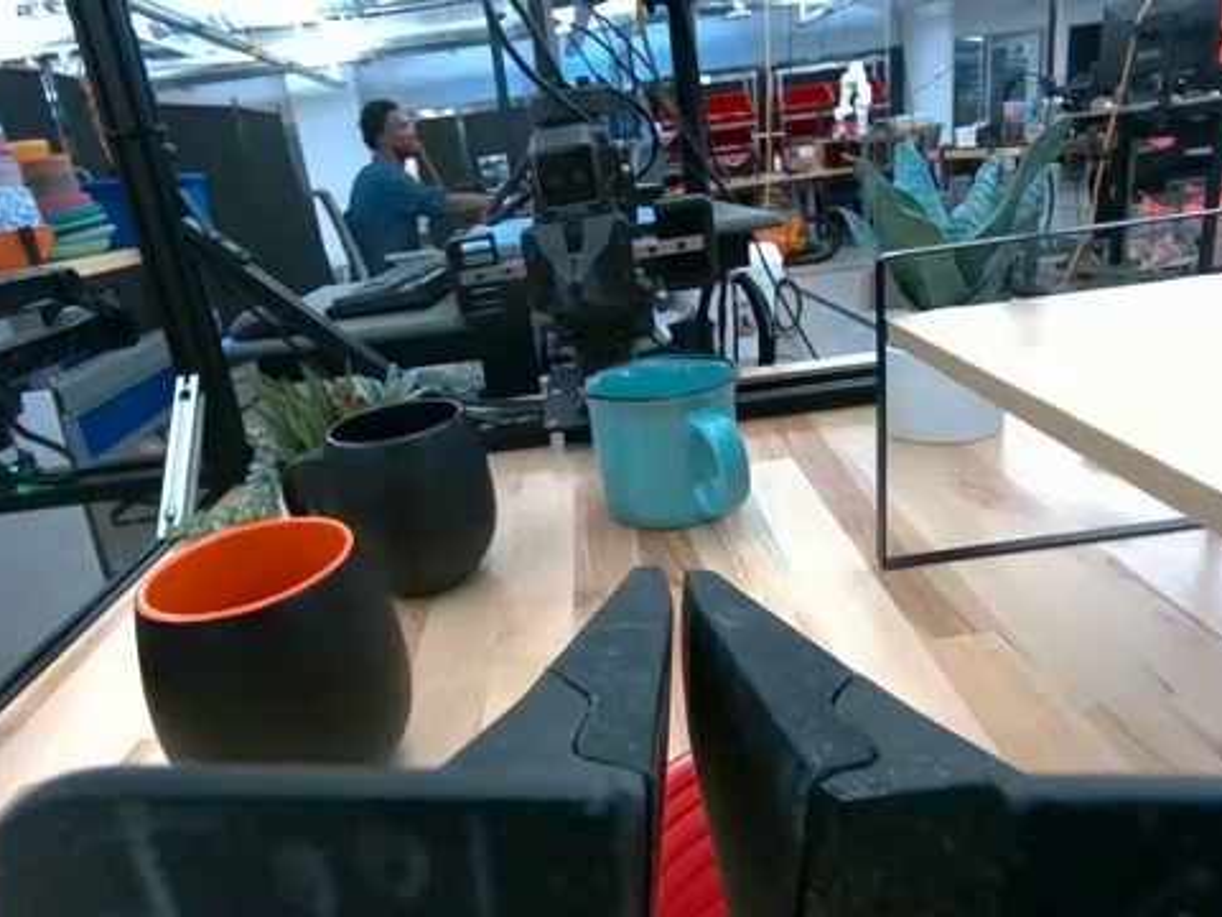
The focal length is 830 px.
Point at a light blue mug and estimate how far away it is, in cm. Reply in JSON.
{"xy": [670, 449], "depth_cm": 53.7}
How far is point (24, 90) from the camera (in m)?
2.03
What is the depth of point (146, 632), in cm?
30.4
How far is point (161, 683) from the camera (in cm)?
30.4
